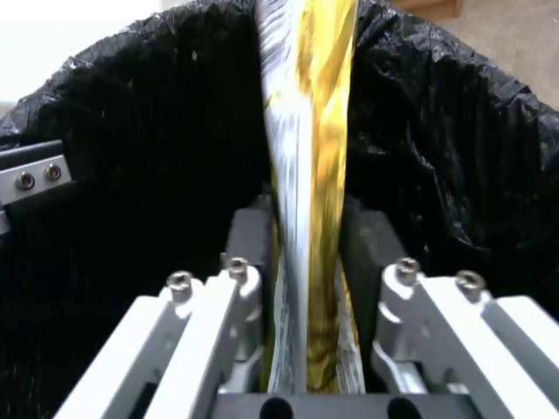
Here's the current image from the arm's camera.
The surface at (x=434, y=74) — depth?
About 13.6 centimeters

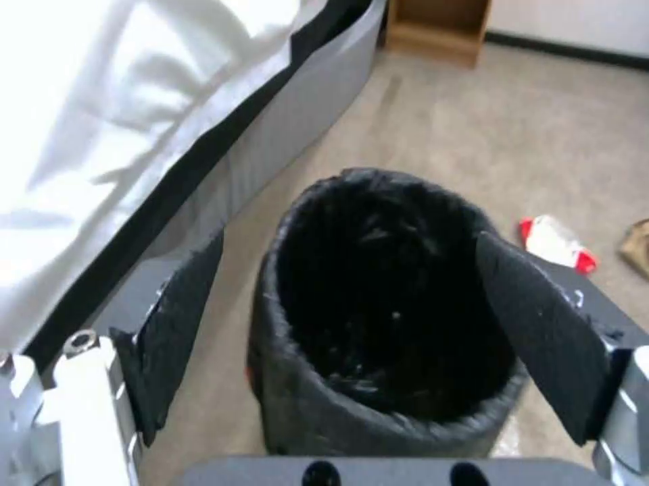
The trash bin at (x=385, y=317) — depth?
About 48.8 centimeters

